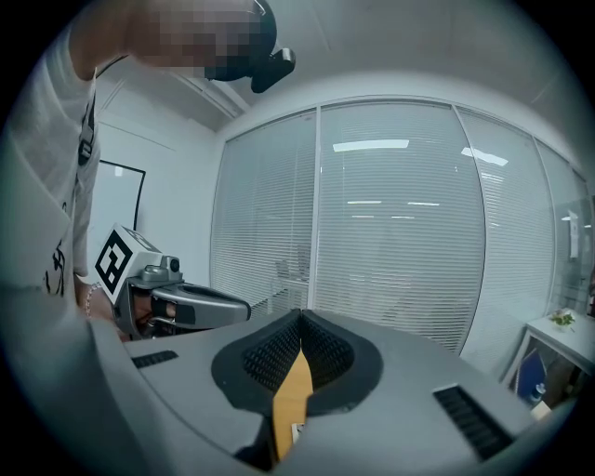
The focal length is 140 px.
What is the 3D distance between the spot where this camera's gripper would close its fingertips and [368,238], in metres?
0.81

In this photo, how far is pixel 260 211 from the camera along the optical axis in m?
1.10

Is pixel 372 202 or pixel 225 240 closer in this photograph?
pixel 372 202

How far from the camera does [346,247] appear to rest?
2.733ft

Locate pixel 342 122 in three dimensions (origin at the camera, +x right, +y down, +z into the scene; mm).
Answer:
(359, -953, 929)

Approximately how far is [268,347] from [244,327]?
0.060ft

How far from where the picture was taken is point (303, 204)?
3.169ft

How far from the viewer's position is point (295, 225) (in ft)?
3.19

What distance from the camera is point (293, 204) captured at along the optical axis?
3.272 ft

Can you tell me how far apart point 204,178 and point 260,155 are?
0.93 meters

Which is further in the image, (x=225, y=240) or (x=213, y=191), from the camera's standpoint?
(x=213, y=191)

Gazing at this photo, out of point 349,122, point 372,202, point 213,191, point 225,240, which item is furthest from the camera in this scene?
point 213,191

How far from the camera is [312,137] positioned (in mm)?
1005

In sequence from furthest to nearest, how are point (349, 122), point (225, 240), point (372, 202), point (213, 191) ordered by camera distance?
1. point (213, 191)
2. point (225, 240)
3. point (349, 122)
4. point (372, 202)

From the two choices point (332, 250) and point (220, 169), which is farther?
point (220, 169)

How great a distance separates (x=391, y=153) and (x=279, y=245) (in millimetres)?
1030

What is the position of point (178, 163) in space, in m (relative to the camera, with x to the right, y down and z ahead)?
(-1.417, -0.891, 1.239)

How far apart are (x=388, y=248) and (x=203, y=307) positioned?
2.886 ft

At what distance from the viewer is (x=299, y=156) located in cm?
102.6

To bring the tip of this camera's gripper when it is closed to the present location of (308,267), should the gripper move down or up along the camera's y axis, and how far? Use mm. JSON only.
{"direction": "down", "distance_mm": 137}

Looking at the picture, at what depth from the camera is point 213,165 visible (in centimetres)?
149.3

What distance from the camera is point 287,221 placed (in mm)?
997

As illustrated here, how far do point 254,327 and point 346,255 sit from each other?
2.690 feet

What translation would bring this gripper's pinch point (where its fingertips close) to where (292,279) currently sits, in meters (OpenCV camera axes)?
(-0.037, 0.228, 0.829)

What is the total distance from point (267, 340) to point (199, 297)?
88 mm

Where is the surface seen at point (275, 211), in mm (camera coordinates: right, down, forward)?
(-176, -204, 1045)

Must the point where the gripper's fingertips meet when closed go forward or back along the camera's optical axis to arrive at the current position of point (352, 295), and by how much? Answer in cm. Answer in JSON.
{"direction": "forward", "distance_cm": 67.7}
